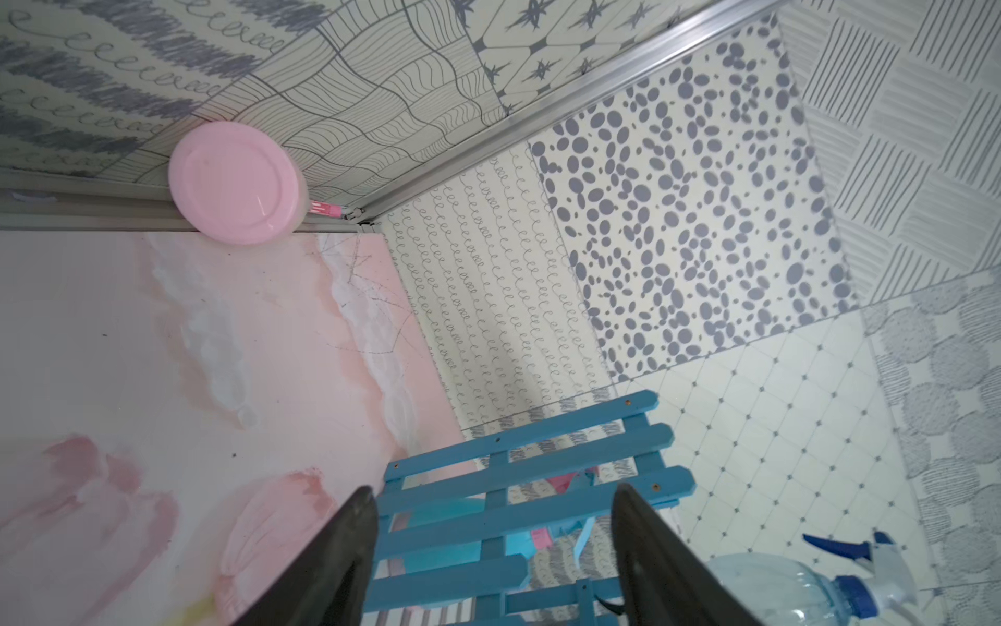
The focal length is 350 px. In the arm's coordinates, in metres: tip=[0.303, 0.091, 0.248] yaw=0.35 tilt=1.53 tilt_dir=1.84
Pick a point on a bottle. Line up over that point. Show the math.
Bottle: pixel (780, 590)
Going straight down, the gripper lands: below the image
Gap right in the image: about 0.389 m
Gap up in the image: about 0.095 m
Image right, in the arm's axes = (cos(yaw), sin(yaw)) = (cos(0.35), sin(0.35)) = (0.939, 0.343)
Image up, in the arm's axes = (-sin(yaw), cos(yaw)) = (-0.343, 0.939)
Move = gap right * image right + gap up * image up = 0.389 * (0.939, 0.343) + 0.095 * (-0.343, 0.939) = (0.333, 0.223) m
Goal = tip + move = (0.303, 0.091) + (0.333, 0.223) = (0.636, 0.314) m
Distance to move = sqrt(0.333^2 + 0.223^2) = 0.401 m
Lined up before moving (within 0.02 m)? 0.401 >= 0.02, so no
